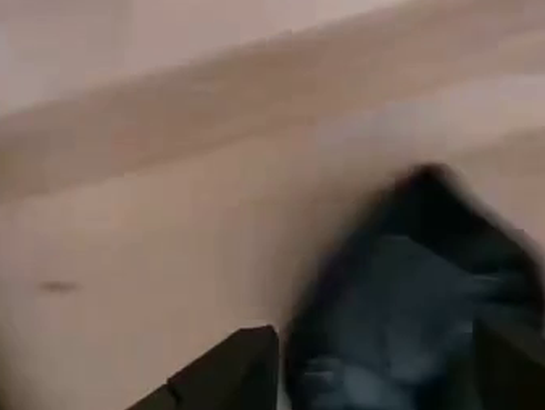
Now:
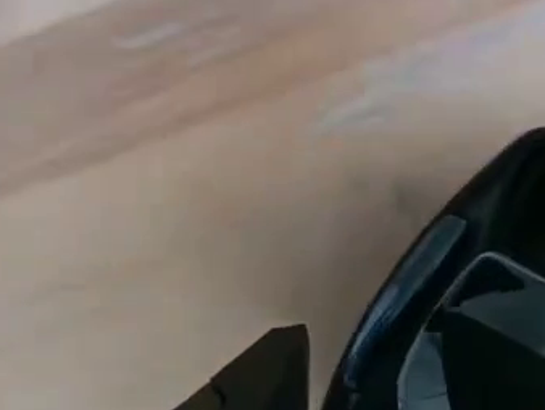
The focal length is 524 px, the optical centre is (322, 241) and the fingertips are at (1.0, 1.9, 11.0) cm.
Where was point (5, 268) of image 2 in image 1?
[91, 230]
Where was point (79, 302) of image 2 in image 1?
[137, 259]
